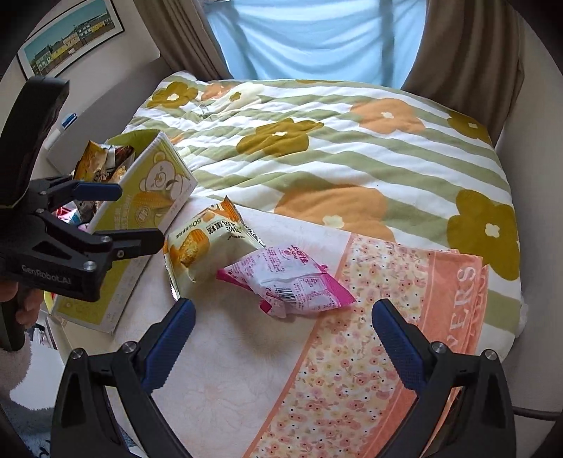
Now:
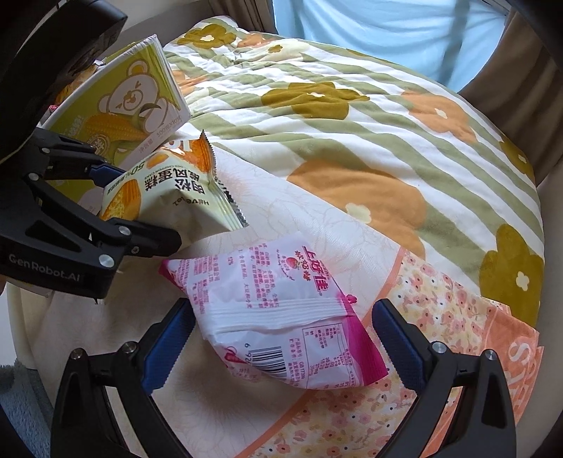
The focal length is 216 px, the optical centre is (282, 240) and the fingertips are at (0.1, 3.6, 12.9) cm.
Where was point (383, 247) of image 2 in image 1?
[339, 236]
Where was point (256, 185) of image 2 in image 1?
[258, 220]
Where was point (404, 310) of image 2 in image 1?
[359, 265]
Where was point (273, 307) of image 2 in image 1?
[283, 271]
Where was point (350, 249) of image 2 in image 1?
[318, 241]
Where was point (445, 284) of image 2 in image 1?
[386, 246]
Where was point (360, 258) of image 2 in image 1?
[325, 244]
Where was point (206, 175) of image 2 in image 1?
[236, 223]
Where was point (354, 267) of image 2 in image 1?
[322, 250]
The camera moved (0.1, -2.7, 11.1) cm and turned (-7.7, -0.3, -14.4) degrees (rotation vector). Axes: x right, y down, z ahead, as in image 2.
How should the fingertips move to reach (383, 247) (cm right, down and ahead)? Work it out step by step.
Same point in image 1: (339, 236)
Lens distortion: too large to triangulate
Estimated depth ~ 14.5 cm
Right of the camera ~ 7.4 cm
Down from the camera ~ 0.5 cm
Offset = (right, down, depth) - fingertips = (7.4, 0.5, 14.5) - (0.1, 3.6, 12.9) = (7.3, -3.1, 1.6) cm
Between the fingers? no
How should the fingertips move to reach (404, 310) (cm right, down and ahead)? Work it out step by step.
Same point in image 1: (359, 265)
Lens distortion: too large to triangulate
Estimated depth ~ 11.8 cm
Right of the camera ~ 7.9 cm
Down from the camera ~ 4.5 cm
Offset = (right, down, depth) - fingertips = (7.9, 4.5, 11.8) - (0.1, 3.6, 12.9) = (7.8, 0.9, -1.1) cm
Between the fingers? no
